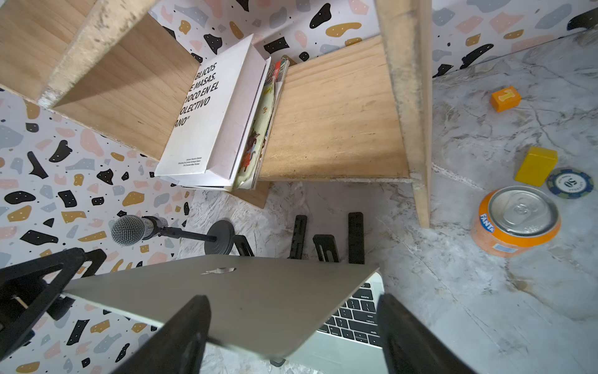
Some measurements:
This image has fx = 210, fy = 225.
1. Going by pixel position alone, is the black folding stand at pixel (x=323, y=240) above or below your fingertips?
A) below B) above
B
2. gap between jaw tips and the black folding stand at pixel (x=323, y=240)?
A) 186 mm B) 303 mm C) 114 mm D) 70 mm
A
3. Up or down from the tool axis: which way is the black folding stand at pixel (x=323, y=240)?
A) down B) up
A
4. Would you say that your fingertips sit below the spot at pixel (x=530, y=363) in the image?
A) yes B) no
B
